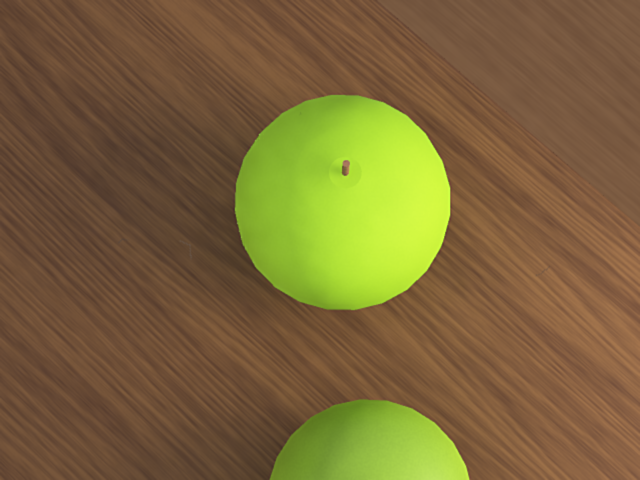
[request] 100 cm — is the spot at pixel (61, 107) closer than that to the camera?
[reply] Yes
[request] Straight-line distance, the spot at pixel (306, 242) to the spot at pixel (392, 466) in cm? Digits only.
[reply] 8.1
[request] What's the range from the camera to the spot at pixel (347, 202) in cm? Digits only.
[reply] 48.5
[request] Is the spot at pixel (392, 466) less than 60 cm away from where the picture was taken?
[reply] Yes
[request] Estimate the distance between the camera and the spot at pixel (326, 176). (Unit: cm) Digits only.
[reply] 48.7
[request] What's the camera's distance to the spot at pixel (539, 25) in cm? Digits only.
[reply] 123.6
